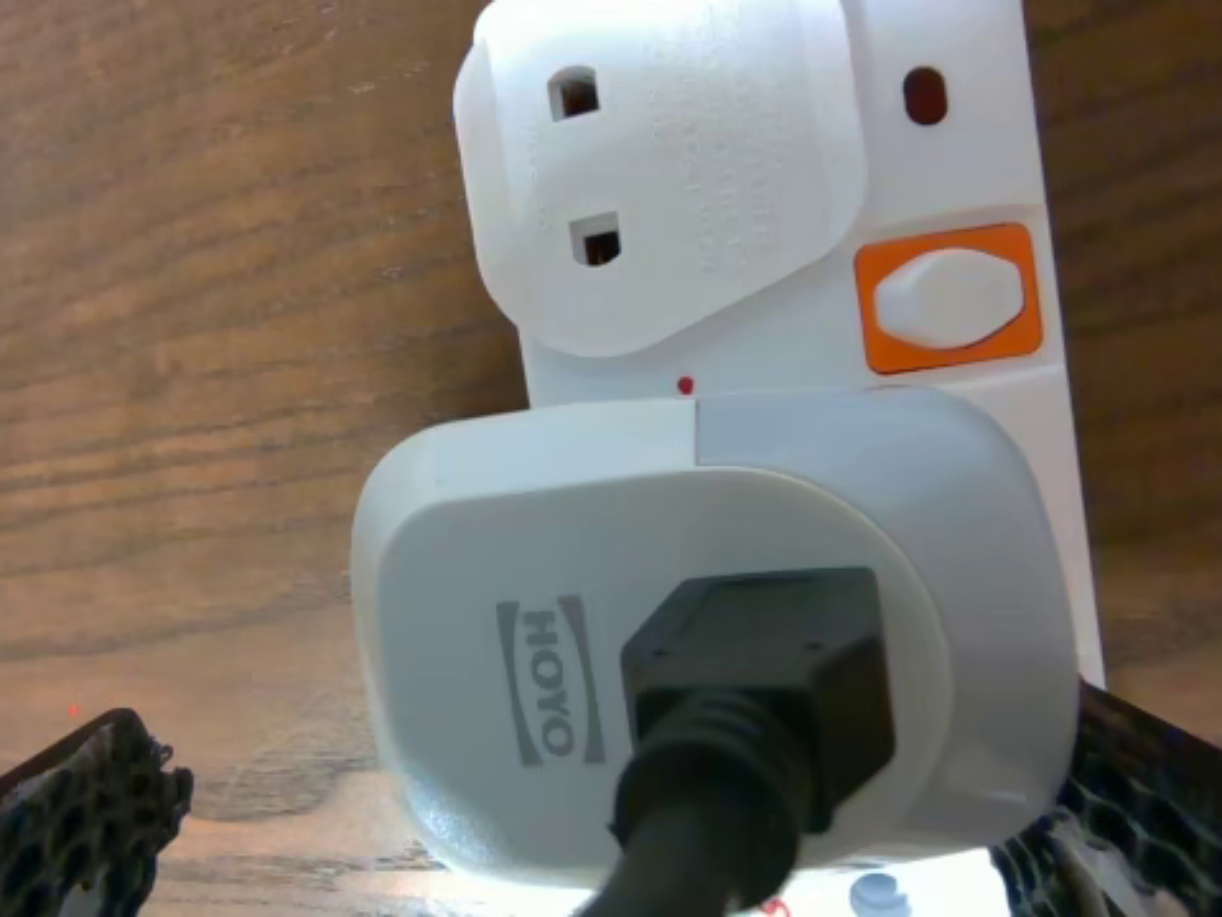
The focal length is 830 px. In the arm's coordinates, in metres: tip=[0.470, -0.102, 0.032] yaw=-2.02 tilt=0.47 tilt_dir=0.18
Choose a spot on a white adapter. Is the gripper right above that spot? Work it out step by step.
White adapter: at (754, 164)
Going straight down, the gripper lands at: (527, 757)
Offset right in the picture ~ 0.023 m
Offset up in the picture ~ 0.069 m
Picture right, in the arm's axes = (cos(yaw), sin(yaw)) = (cos(-2.02), sin(-2.02)) = (-0.434, -0.901)
Picture up, in the arm's axes = (-sin(yaw), cos(yaw)) = (0.901, -0.434)
Move = offset right * picture right + offset up * picture up = 0.023 * (-0.434, -0.901) + 0.069 * (0.901, -0.434) = (0.052, -0.051) m
New position = tip + move = (0.470, -0.102) + (0.052, -0.051) = (0.522, -0.153) m
Distance to move = sqrt(0.052**2 + (-0.051)**2) = 0.073 m
Lined up (within 0.02 m)? 0.073 >= 0.02, so no
